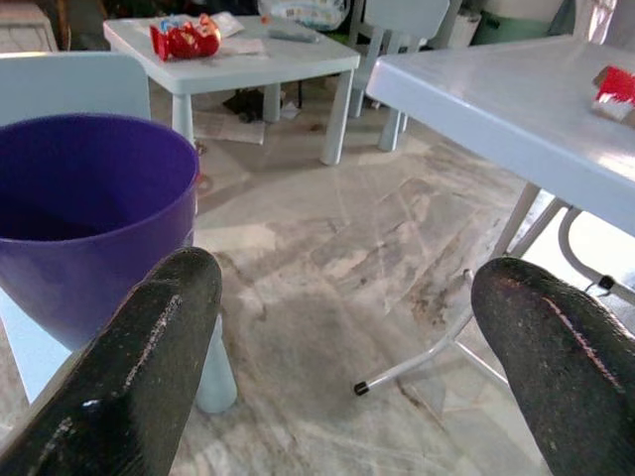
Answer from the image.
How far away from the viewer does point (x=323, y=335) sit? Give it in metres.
Maybe 1.048 m.
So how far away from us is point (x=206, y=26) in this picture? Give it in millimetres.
Around 1127 mm.
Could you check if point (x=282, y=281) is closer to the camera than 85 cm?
no
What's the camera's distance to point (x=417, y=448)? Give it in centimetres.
Point (x=417, y=448) sits about 87.4 cm away.
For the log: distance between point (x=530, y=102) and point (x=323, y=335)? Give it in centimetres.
That's roughly 76.4 cm.
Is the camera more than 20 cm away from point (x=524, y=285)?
no
